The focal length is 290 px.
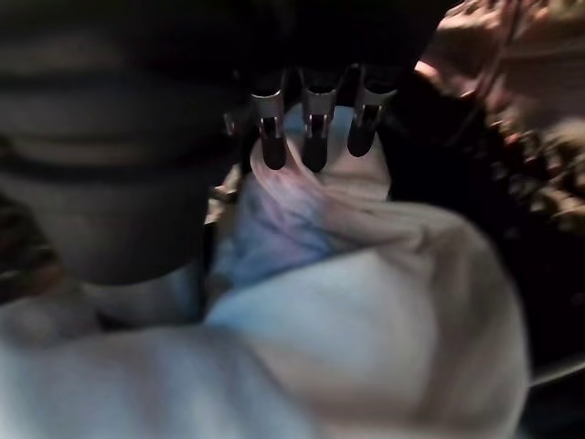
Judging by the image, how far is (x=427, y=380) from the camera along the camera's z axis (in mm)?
117

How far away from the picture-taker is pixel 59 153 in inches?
3.31

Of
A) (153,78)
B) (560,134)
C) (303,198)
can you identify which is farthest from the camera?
(560,134)

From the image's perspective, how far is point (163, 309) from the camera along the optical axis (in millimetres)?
144

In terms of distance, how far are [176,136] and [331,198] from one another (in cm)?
7.6

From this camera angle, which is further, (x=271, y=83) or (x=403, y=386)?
(x=403, y=386)

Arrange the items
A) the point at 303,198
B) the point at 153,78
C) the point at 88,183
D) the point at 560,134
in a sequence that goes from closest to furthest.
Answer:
the point at 153,78, the point at 88,183, the point at 303,198, the point at 560,134

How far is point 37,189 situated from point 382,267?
0.130 metres

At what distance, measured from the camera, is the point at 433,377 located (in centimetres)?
11.9

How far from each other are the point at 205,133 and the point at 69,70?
0.033 m

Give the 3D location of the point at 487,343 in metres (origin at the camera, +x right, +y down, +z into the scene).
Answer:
(0.096, 0.050, 0.133)

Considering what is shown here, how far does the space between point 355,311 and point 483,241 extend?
0.092 metres

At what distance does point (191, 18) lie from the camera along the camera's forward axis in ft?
0.182

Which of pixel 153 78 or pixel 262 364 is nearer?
pixel 153 78

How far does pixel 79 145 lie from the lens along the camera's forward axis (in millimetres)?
83

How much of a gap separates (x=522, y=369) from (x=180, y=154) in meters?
0.168

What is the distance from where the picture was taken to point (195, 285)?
0.494ft

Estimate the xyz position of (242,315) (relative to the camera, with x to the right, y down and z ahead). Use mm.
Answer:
(-15, 34, 117)

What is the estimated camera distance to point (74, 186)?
0.296ft

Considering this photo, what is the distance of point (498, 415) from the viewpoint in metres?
0.121

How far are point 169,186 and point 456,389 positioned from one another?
14.1cm

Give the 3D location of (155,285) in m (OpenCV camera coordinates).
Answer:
(-0.058, 0.025, 0.137)

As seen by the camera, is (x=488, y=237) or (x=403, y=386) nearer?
(x=403, y=386)
